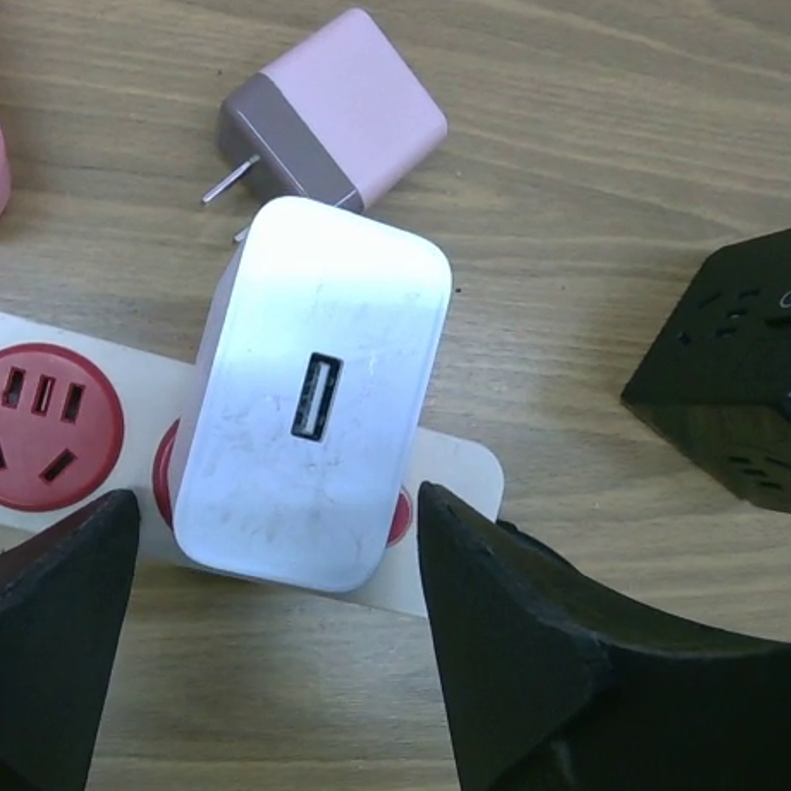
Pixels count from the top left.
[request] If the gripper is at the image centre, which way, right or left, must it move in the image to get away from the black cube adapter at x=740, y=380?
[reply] left
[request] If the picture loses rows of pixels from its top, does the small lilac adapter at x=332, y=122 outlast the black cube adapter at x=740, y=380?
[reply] no
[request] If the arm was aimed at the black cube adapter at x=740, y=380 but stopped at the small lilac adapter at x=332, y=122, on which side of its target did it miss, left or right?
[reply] left
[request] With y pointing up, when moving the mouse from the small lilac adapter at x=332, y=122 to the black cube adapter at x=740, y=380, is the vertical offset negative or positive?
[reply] negative
